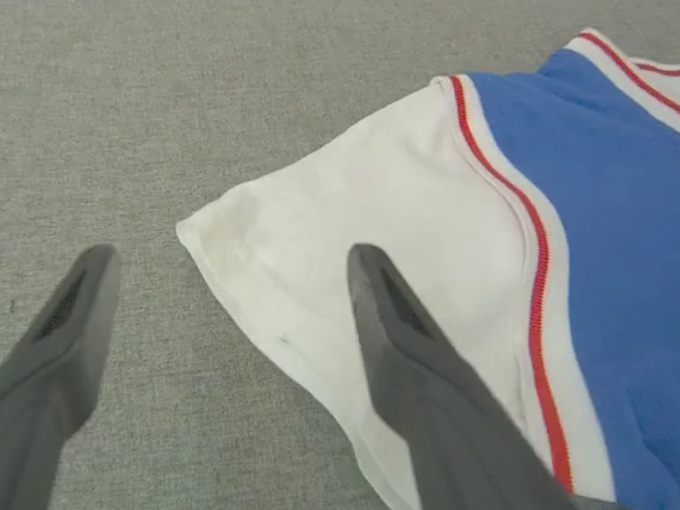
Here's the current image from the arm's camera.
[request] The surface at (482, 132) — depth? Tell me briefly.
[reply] Depth: 0.246 m.
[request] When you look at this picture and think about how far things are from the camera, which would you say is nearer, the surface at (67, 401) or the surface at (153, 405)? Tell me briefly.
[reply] Pretty sure it's the surface at (67, 401).
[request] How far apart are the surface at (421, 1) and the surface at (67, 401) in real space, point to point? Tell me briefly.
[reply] Somewhere around 0.303 m.
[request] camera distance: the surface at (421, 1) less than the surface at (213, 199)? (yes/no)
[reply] no
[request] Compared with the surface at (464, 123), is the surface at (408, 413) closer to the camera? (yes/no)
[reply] yes
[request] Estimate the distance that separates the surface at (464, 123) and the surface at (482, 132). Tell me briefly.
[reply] About 0.008 m.
